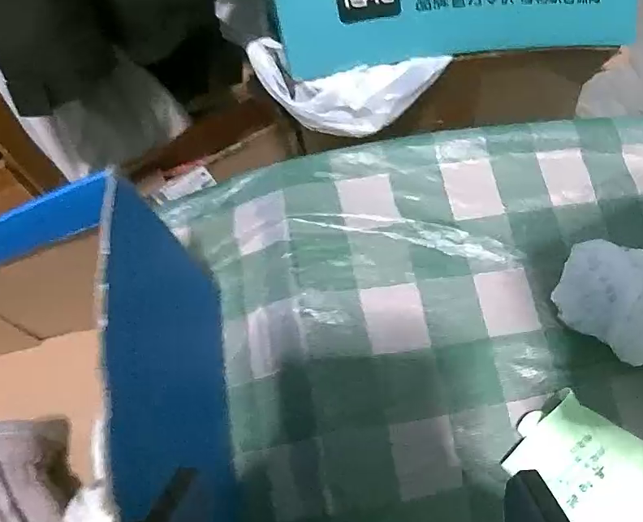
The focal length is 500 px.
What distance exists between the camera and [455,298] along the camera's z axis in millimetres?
245

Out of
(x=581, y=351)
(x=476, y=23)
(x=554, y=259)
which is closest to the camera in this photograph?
(x=581, y=351)

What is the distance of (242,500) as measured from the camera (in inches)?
8.25

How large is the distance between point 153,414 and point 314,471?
3.40 inches

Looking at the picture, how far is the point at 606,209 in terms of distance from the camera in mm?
257

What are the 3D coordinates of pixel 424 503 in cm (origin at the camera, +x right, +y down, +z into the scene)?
(4.5, 10.5, 19.5)

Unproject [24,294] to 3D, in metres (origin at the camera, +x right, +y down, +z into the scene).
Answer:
(-0.154, 0.011, 0.226)

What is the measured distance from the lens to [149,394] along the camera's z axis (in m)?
0.155

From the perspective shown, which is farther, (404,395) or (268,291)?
(268,291)

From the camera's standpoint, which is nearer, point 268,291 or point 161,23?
point 268,291

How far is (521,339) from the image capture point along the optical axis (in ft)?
0.762

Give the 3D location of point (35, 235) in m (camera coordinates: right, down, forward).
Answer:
(-0.122, -0.015, 0.188)

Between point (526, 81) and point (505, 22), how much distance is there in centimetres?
9.4

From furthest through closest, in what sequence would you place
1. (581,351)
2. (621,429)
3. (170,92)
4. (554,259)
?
1. (170,92)
2. (554,259)
3. (581,351)
4. (621,429)

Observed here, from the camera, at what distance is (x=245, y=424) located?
226mm

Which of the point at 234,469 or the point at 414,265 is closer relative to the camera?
the point at 234,469

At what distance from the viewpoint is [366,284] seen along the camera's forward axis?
0.250 m

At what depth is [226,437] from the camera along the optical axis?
220 millimetres

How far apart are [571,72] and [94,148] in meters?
0.604

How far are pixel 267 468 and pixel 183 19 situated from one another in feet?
1.371

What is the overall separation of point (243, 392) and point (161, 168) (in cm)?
53.4

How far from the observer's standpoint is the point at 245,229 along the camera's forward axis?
27.3 cm

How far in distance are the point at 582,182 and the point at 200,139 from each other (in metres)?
0.542
